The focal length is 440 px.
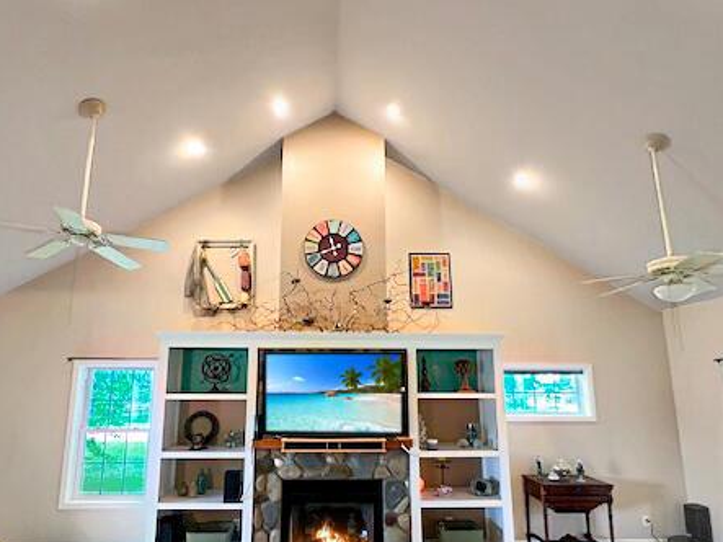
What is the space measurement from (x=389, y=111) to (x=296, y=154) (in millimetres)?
1230

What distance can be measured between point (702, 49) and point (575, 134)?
1.04 metres

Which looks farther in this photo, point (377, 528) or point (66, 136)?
point (377, 528)

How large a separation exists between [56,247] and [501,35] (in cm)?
347

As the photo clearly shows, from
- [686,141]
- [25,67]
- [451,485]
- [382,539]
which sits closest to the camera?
[25,67]

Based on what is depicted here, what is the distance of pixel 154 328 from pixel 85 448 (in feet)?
4.94

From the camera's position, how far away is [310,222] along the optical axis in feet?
17.2

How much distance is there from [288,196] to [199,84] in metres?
1.68

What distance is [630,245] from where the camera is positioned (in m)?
4.70

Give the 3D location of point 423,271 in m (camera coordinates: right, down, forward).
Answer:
(0.74, 0.04, 5.50)

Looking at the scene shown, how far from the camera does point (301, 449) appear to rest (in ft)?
13.4

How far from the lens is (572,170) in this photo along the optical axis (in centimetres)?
427

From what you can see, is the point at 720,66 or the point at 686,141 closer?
the point at 720,66

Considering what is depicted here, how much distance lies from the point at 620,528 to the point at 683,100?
4.37m

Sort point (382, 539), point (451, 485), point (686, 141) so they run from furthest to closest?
1. point (451, 485)
2. point (382, 539)
3. point (686, 141)

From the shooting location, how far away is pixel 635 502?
4936 millimetres

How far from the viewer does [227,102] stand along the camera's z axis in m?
4.33

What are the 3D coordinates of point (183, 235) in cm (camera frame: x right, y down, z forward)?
(-217, -40, 530)

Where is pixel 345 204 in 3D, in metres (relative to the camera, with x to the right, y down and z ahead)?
(-0.22, -0.76, 5.39)

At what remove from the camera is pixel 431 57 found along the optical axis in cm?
400

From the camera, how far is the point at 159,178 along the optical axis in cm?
469

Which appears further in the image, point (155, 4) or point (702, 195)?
point (702, 195)

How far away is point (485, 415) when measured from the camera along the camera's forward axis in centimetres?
485
